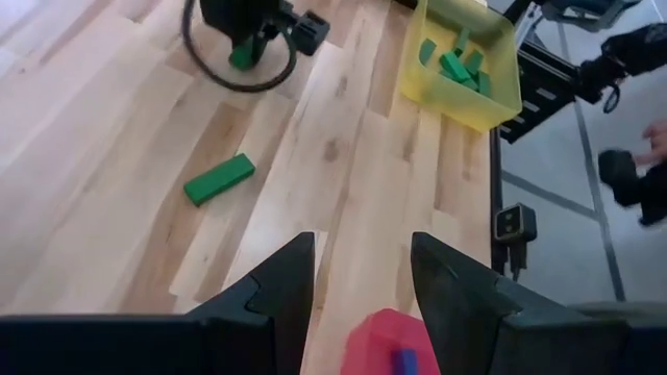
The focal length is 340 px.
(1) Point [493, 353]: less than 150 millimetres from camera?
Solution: Yes
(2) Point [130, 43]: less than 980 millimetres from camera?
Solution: Yes
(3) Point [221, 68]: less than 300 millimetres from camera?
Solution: No
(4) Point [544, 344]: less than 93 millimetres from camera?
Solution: Yes
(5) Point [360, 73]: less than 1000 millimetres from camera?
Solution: Yes
